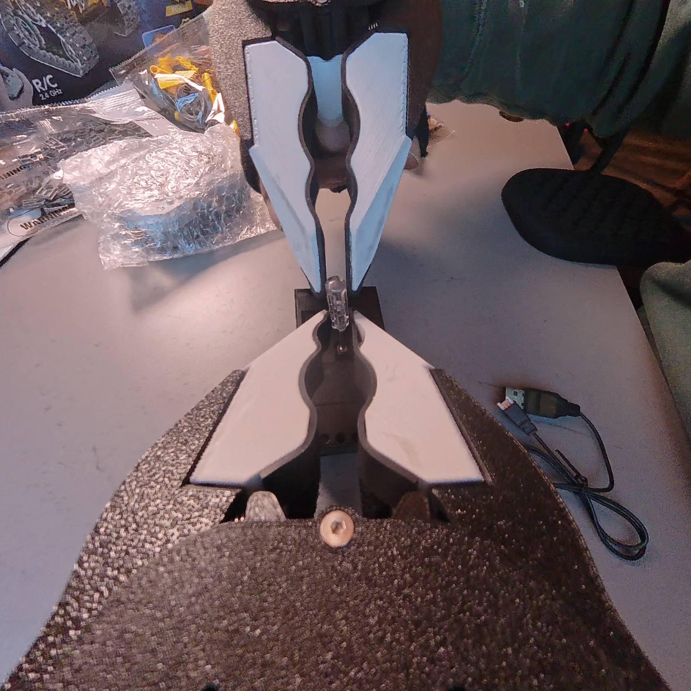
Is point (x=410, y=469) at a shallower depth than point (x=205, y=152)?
yes
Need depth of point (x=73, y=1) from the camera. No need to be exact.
Point (x=73, y=1) sits about 29 centimetres away.
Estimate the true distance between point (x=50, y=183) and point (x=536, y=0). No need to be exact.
Around 37 centimetres, point to point.
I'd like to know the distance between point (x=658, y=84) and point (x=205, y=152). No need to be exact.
It's about 34 centimetres.
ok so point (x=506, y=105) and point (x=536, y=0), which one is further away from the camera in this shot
I'd go with point (x=506, y=105).
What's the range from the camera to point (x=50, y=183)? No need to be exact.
24 centimetres from the camera.
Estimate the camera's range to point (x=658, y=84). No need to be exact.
Looks like 21 centimetres.
